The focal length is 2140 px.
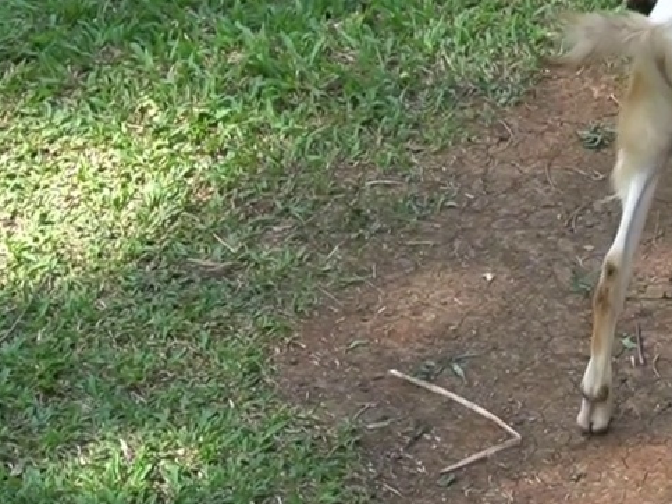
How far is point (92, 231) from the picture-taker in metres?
5.52

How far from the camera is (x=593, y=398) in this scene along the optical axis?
4.67m

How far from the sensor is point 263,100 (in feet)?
19.5

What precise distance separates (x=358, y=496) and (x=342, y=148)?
1417mm

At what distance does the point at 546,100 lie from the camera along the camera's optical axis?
591 cm

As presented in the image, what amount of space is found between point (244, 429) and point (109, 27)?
1.92 m

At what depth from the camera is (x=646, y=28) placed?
443 centimetres

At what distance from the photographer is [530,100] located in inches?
233

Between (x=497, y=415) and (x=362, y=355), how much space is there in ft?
1.28

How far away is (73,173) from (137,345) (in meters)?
0.82

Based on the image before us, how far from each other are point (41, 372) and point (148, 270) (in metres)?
0.46

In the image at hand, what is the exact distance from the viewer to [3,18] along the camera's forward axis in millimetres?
6433

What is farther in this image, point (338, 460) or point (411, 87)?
point (411, 87)

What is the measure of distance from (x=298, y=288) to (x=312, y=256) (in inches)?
5.5

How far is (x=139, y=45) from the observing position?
6.22m

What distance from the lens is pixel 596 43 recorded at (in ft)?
14.5

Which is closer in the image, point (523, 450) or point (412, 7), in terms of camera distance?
point (523, 450)

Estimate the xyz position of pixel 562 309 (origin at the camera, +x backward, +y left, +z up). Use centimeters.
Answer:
(-515, -55, -14)

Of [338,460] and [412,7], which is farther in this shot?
[412,7]

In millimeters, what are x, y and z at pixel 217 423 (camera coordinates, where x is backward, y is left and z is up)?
(-4821, 261, -381)

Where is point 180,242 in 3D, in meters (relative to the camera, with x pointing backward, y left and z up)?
(-5.45, 0.39, 0.02)
